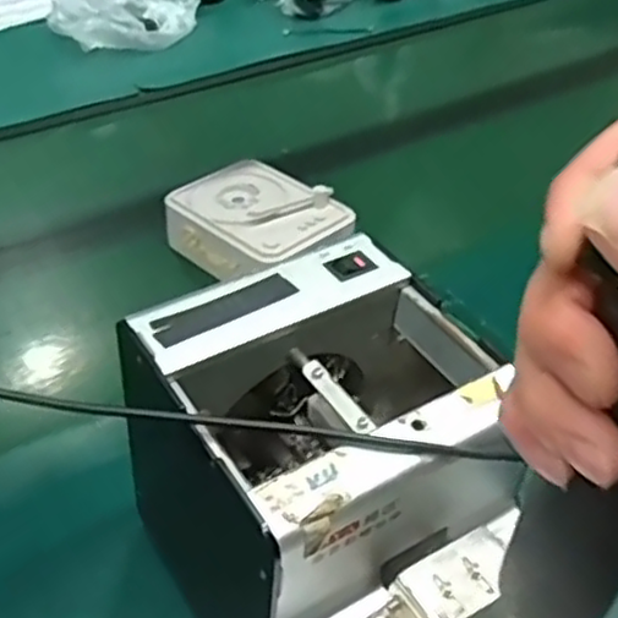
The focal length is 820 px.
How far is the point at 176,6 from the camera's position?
100.5 cm

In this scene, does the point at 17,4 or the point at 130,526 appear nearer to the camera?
the point at 130,526

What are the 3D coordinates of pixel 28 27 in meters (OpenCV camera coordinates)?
(-0.337, -0.338, 0.975)

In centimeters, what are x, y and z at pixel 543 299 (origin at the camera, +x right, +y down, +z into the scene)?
(5.8, -0.2, 20.3)

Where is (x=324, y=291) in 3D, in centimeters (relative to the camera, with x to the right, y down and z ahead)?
(0.7, -0.7, 35.3)

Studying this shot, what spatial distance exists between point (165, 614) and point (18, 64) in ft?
2.370

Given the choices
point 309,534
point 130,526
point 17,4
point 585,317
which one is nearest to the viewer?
point 585,317

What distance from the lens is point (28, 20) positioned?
0.994 m

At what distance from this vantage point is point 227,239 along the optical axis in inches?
23.19

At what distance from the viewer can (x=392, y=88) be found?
1.196 m

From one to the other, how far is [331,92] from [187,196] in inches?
23.39

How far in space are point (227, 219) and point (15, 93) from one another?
411mm

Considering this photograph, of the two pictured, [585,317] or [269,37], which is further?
[269,37]

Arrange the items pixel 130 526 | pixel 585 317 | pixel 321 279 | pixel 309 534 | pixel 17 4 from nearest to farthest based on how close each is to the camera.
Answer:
pixel 585 317
pixel 309 534
pixel 321 279
pixel 130 526
pixel 17 4

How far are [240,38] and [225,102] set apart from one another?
178 mm

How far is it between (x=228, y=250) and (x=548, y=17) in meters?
1.016

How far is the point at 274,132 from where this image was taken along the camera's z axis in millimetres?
1198

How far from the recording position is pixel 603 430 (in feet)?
0.650

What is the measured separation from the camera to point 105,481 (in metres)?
0.418

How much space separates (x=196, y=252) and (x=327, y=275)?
283mm

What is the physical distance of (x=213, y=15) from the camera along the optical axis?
1055mm

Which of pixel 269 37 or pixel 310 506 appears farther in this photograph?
pixel 269 37

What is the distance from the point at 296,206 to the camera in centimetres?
60.9
